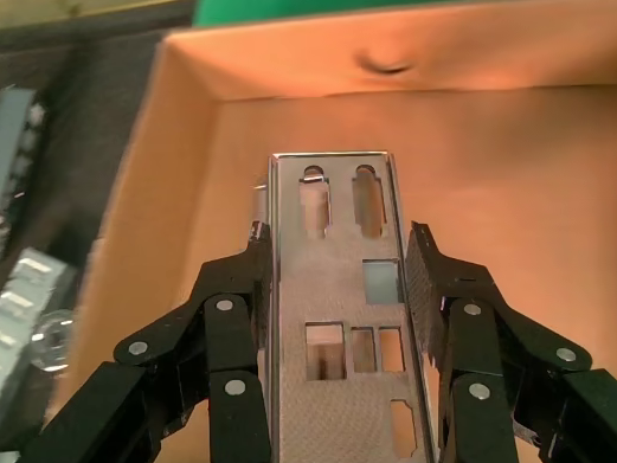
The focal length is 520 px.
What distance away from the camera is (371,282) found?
0.542ft

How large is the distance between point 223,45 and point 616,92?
0.533 feet

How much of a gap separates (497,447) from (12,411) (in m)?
0.304

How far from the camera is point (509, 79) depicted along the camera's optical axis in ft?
0.707

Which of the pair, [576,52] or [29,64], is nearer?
[576,52]

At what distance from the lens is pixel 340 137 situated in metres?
0.236

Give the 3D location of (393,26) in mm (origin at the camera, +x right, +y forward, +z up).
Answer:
(32, 192, 77)

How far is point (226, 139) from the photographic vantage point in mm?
251

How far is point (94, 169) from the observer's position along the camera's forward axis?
1.185ft

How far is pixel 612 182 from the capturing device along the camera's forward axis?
0.198 m

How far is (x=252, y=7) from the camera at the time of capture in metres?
0.284

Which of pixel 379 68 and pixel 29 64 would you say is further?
pixel 29 64

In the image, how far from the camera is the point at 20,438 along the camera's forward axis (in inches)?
11.51

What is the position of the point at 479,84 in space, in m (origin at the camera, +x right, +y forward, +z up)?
(0.074, 0.222, 0.064)

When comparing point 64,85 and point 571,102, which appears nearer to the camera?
point 571,102

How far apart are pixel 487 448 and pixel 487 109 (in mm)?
170

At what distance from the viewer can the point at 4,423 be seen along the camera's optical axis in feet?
0.980

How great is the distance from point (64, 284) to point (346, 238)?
220 mm

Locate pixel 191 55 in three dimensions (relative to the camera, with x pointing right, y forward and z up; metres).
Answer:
(-0.050, 0.221, 0.075)

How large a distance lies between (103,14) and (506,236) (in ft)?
1.192

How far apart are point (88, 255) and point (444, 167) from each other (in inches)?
9.33

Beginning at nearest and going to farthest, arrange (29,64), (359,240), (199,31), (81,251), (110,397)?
(110,397) < (359,240) < (199,31) < (81,251) < (29,64)

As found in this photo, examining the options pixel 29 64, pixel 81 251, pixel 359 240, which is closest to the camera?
pixel 359 240
